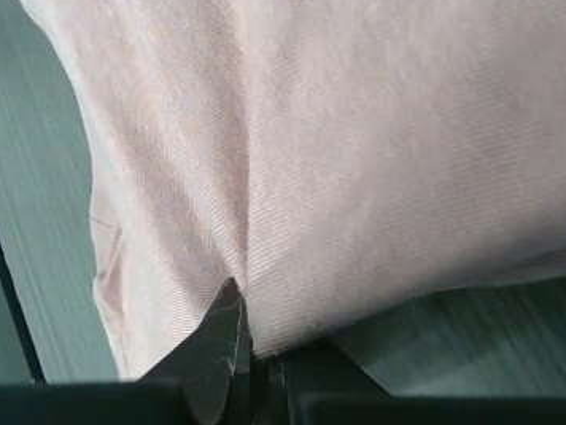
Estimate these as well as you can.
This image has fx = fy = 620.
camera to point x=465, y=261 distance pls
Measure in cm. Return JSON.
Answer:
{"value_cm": 11.1}
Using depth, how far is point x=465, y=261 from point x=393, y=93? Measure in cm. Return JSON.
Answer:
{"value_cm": 3.3}
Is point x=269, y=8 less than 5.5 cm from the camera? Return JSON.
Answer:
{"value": false}
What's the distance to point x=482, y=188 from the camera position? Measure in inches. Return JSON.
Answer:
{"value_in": 4.2}
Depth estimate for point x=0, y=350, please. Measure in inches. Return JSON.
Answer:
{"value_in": 15.3}
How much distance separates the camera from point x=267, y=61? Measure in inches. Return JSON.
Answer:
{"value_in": 5.2}
